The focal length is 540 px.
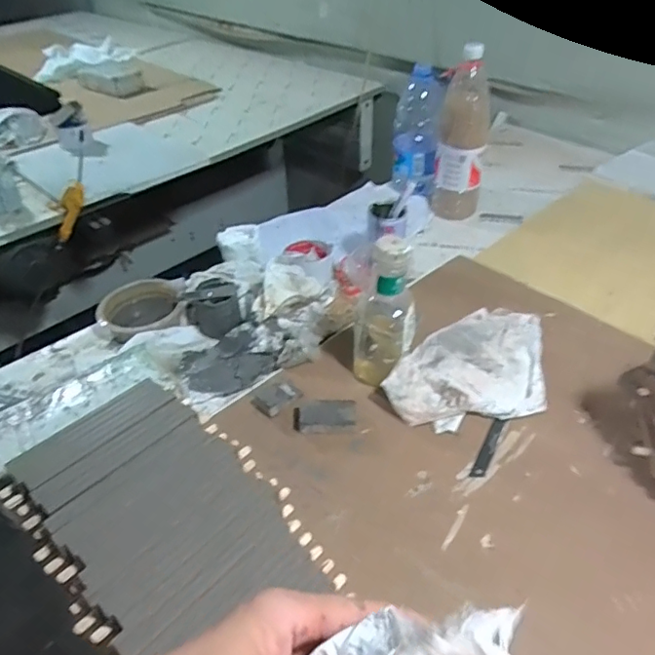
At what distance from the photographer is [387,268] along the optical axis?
1.991 feet

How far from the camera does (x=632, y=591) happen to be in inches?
19.93

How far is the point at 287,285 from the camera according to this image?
2.644 feet

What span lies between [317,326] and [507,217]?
0.512m

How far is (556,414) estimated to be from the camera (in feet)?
2.210

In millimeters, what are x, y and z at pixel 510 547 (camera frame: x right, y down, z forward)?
(183, 221, 545)

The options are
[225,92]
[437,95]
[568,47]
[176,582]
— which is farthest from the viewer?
[225,92]

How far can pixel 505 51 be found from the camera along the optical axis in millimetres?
1352

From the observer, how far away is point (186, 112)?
149.6cm

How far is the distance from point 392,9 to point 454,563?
55.79 inches

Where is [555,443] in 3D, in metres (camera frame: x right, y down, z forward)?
(0.269, 0.138, 0.642)

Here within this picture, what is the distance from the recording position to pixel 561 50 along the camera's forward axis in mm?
1268

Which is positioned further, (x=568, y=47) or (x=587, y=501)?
(x=568, y=47)

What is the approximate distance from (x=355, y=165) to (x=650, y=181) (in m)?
0.885

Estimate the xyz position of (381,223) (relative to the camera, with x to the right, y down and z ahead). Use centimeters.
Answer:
(8.6, -16.5, 86.3)

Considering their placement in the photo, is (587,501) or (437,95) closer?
(587,501)

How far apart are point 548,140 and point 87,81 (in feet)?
4.222

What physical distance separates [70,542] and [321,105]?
52.78 inches

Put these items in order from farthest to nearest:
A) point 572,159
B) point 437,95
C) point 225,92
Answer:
point 225,92
point 572,159
point 437,95

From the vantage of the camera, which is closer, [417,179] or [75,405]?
[75,405]

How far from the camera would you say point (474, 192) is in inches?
41.62

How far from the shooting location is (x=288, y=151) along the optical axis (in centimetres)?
199.8

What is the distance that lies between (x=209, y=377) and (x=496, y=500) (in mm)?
397
